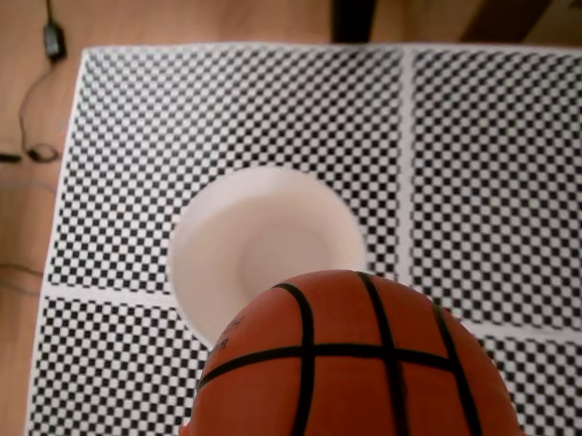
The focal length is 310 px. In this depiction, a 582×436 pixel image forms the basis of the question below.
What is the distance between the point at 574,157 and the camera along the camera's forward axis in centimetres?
24.0

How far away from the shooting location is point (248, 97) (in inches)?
10.21

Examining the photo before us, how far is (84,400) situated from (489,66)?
410mm

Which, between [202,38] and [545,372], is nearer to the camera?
[545,372]

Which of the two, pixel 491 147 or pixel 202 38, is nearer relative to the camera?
pixel 491 147

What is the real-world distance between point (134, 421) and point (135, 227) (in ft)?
0.485

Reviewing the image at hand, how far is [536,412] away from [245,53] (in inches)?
14.00

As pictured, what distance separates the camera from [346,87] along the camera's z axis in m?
0.255

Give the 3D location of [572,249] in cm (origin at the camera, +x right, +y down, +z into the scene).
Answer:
(21.2, 2.0, 23.4)

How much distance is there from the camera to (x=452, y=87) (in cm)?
25.0

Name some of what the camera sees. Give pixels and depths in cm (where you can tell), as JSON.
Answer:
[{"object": "checkered tabletop", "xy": [491, 163], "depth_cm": 24.3}, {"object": "cup", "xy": [264, 250]}, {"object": "thin dark cable", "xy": [22, 123]}]

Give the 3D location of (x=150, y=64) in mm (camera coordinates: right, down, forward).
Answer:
(-119, -136, 272)

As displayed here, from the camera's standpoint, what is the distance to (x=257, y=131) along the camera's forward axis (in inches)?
10.08

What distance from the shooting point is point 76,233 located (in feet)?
0.839

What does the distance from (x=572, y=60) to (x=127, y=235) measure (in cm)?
38.3

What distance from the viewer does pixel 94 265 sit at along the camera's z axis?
9.91 inches

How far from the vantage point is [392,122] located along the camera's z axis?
25.0 centimetres

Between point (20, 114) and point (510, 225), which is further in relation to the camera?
point (20, 114)
